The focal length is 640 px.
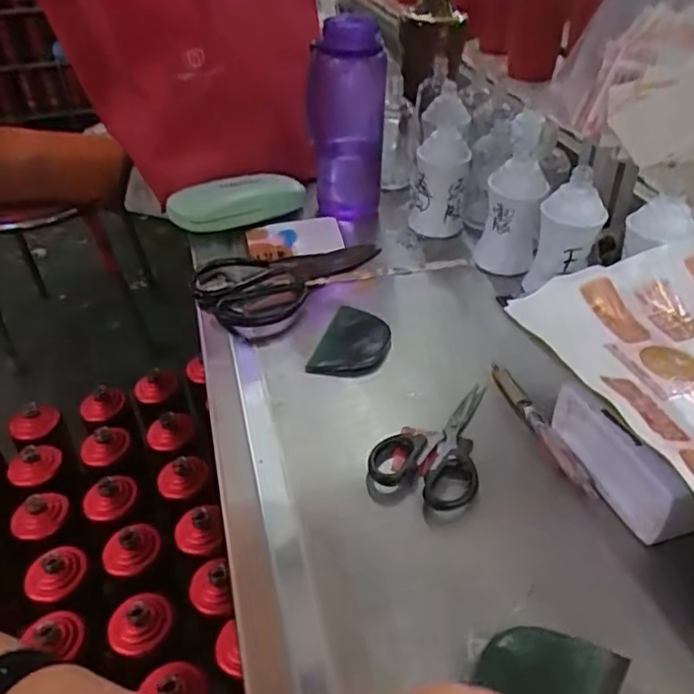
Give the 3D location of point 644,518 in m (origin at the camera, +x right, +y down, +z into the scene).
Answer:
(0.175, 0.101, 0.377)

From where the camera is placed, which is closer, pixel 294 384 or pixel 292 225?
pixel 294 384

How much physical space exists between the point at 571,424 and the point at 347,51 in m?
0.392

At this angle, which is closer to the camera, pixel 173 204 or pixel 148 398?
pixel 173 204

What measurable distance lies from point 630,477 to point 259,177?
1.661 feet

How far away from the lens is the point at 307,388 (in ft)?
1.636

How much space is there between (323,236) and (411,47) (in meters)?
0.320

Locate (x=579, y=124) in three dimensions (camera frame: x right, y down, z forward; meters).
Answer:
(0.182, -0.174, 0.500)

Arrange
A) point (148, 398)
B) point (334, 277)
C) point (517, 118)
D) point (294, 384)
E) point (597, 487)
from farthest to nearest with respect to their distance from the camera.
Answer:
point (148, 398) > point (517, 118) > point (334, 277) > point (294, 384) > point (597, 487)

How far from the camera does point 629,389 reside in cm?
41.2

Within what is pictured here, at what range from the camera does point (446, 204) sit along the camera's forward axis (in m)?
0.674

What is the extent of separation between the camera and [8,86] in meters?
2.400

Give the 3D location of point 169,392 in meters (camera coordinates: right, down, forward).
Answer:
(-0.309, 0.080, 1.109)

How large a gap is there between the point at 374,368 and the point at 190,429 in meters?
0.565

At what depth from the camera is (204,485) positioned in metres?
0.947

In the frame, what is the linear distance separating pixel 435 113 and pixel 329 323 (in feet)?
1.094

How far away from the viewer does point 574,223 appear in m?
0.549

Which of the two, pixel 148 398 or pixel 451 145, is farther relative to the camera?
pixel 148 398

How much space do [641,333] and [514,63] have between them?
2.703ft

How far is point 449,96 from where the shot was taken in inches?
29.08

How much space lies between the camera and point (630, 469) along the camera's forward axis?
0.388 m

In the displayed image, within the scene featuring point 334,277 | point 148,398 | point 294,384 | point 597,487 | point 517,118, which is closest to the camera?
point 597,487

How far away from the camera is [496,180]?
596 millimetres
